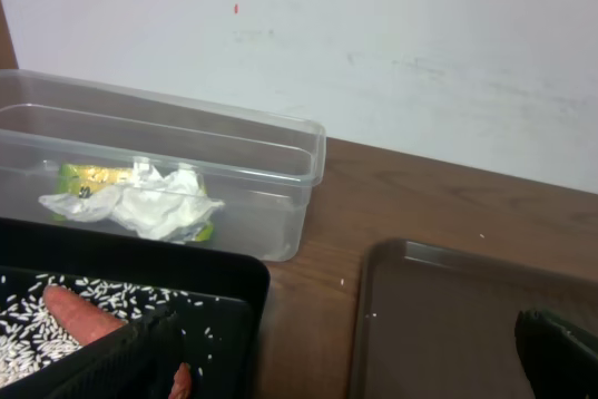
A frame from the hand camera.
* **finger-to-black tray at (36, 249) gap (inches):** 11.7
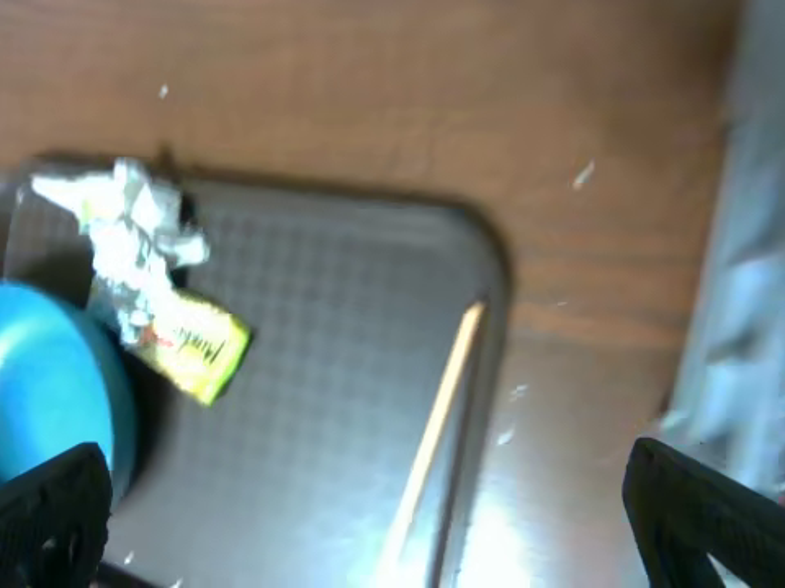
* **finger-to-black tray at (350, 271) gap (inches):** 9.5
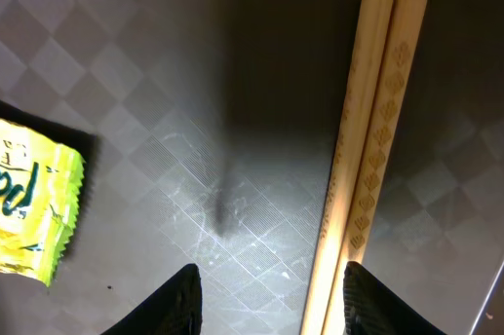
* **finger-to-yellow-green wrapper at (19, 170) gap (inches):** 3.5
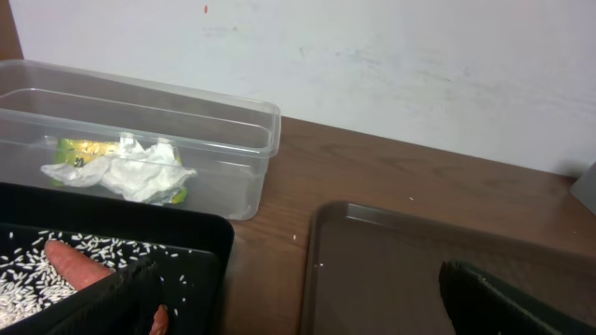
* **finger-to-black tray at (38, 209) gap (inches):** 11.7
